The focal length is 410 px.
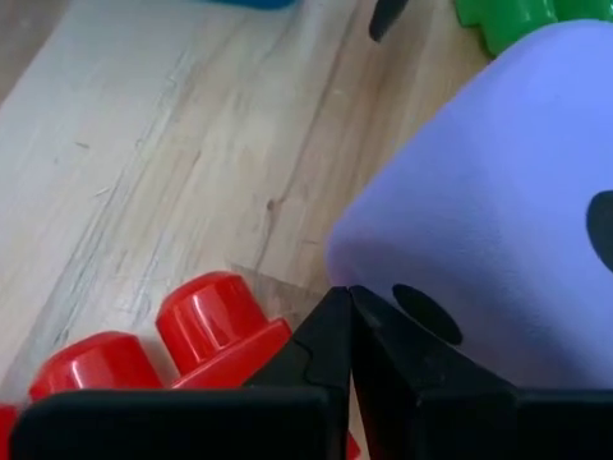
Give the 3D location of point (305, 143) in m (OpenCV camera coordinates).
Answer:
(0.000, -0.032, 0.154)

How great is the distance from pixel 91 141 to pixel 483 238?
5.07 inches

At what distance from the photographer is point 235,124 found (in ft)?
0.498

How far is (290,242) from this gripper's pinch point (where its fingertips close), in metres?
0.041

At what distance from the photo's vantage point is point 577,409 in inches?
1.35

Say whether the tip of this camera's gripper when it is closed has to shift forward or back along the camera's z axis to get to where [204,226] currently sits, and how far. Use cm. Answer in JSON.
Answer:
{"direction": "forward", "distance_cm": 3.0}

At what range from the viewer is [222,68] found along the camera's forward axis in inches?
6.20

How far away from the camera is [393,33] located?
0.582 feet

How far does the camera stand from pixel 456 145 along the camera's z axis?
0.070 m

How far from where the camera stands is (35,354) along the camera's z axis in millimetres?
119

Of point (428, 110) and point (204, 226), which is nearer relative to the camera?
point (204, 226)

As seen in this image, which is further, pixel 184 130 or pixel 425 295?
pixel 184 130

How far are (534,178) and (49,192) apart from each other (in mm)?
137

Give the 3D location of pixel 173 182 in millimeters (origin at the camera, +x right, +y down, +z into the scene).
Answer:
(-45, -16, 141)

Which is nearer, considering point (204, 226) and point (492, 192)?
point (492, 192)

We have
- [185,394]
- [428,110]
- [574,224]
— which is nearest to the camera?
[185,394]

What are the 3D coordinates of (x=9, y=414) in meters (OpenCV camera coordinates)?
(-0.071, 0.044, 0.099)

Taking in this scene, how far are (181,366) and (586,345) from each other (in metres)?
0.087

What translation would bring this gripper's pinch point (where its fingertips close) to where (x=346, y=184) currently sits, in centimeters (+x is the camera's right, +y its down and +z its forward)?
(0.2, -3.7, 4.4)

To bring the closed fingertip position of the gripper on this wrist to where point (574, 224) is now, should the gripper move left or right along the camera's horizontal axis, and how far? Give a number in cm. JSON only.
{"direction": "right", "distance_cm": 3.1}

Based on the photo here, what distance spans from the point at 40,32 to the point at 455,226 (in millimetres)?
160

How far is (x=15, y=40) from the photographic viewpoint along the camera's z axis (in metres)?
0.146

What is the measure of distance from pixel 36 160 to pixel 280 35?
10.0 cm

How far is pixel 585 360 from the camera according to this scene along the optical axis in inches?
2.46

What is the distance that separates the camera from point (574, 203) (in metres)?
0.066

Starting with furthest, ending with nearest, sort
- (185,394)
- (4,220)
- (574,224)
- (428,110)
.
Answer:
(428,110), (4,220), (574,224), (185,394)
